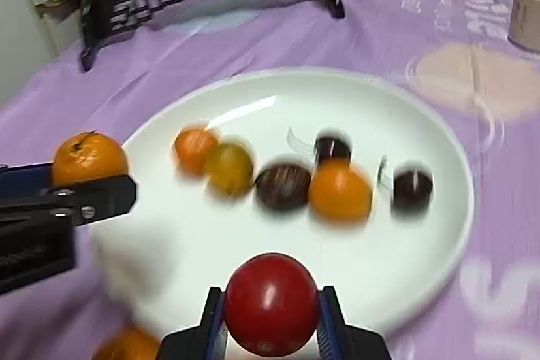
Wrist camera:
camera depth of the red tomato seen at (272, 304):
10 cm
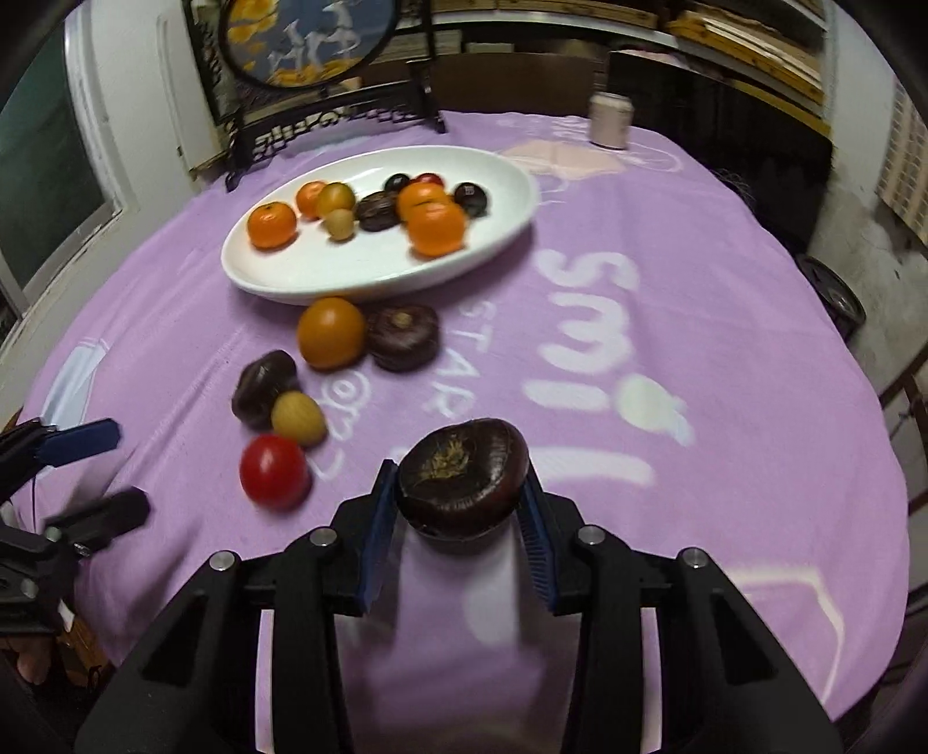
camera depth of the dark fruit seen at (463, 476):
10 cm
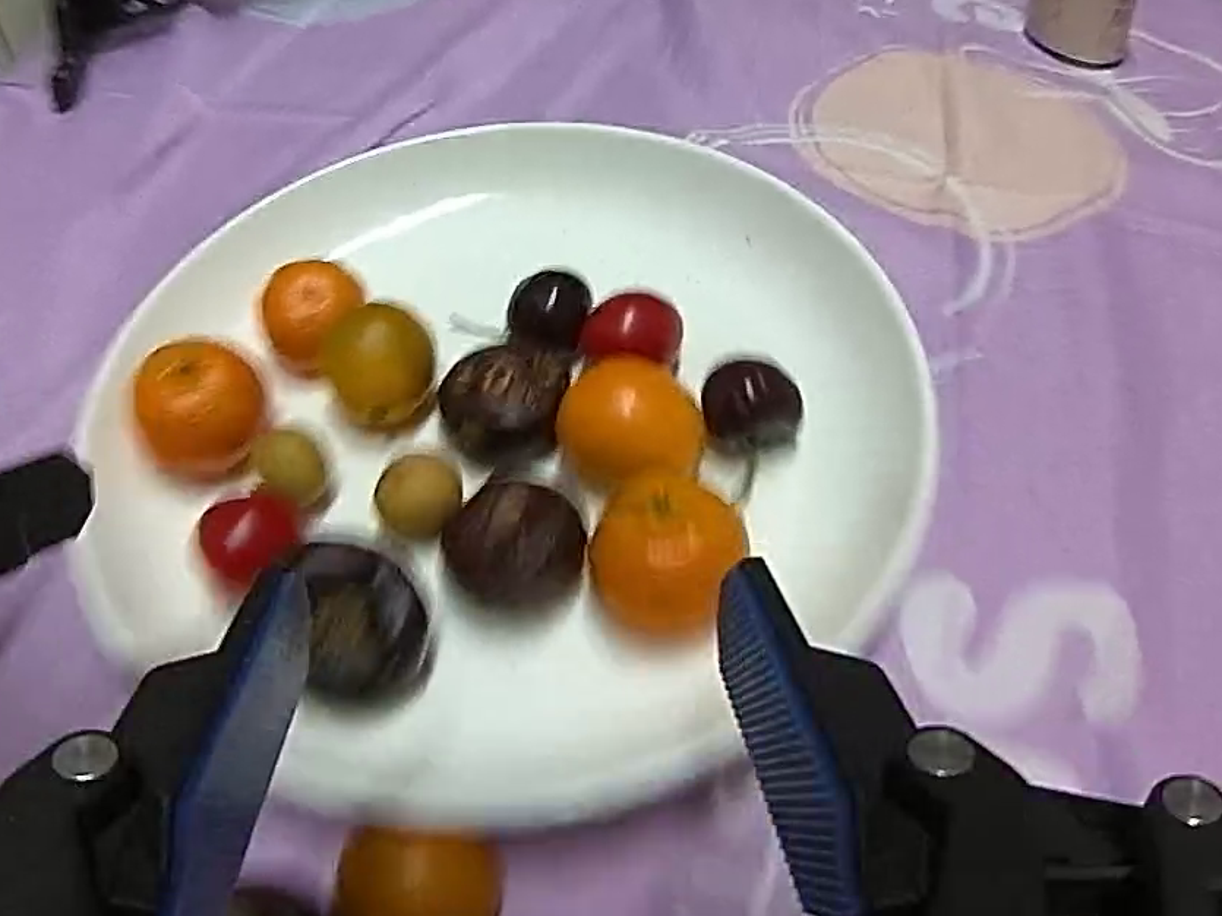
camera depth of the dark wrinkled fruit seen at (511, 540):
22 cm
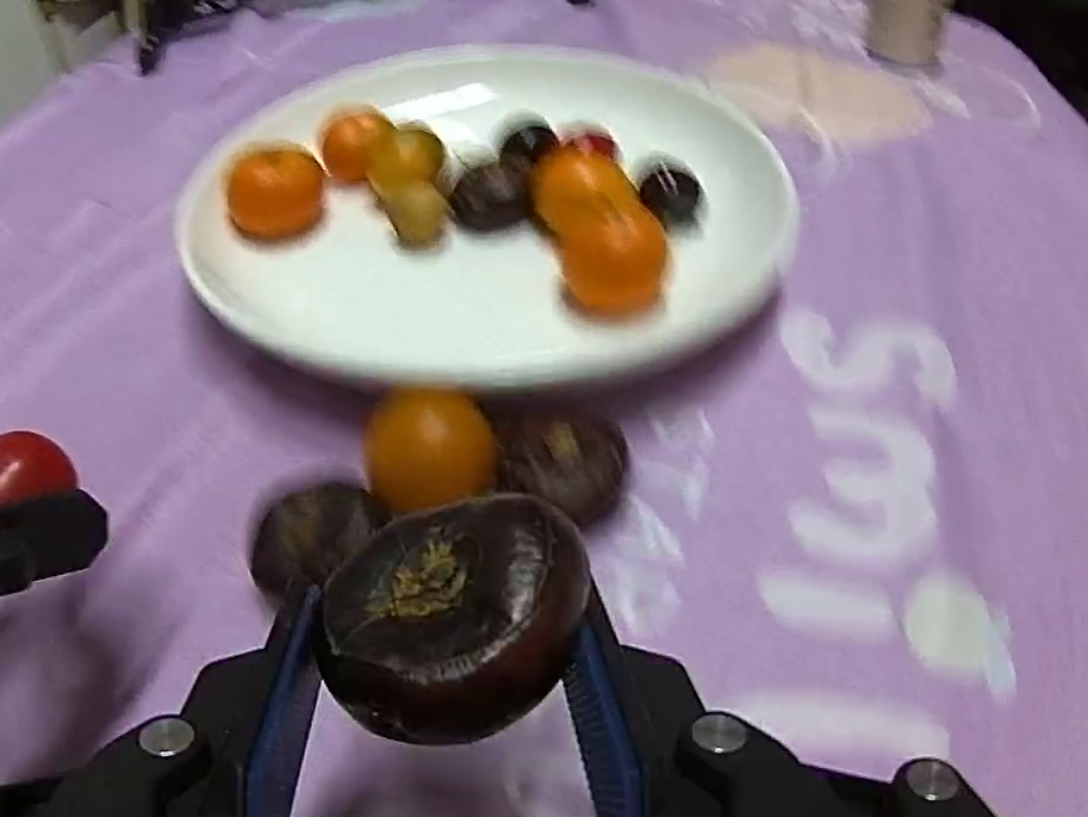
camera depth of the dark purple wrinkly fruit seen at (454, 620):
10 cm
